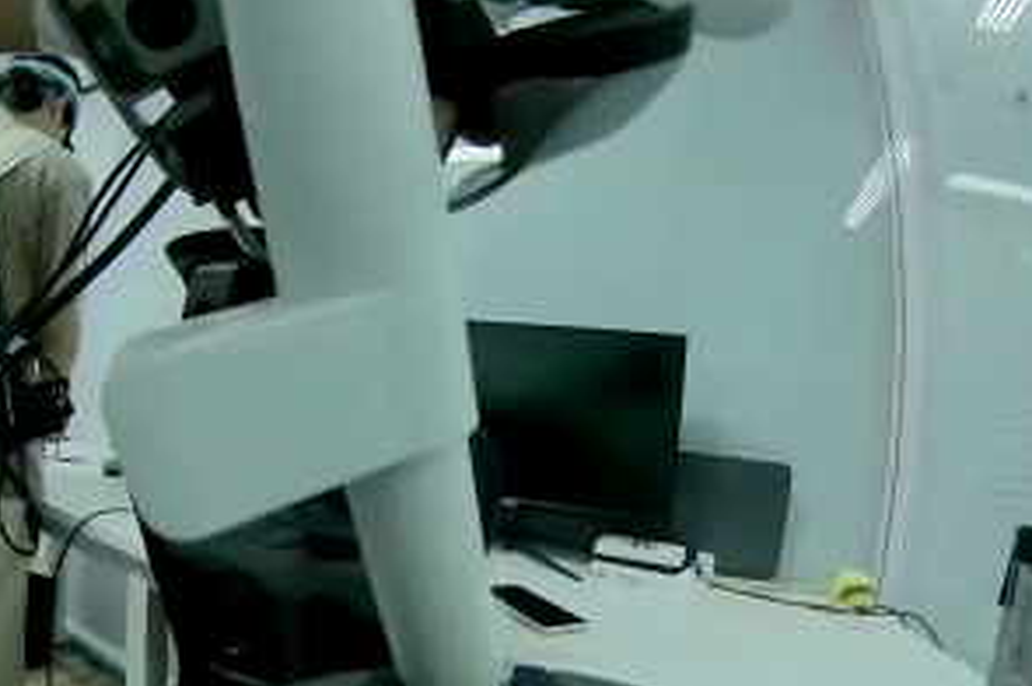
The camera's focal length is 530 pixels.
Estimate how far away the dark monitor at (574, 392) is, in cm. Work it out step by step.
Physical size ≈ 33.7 cm
Opposite edges: (566, 504), (579, 330)
Size in pixels = √((579 − 566)² + (504 − 330)²) = 174 px
Distance = focal length × physical size / size in pixels = 530 × 33.7 / 174 = 102.6 cm
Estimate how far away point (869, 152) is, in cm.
98.5
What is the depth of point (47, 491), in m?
0.89
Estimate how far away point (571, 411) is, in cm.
99.4
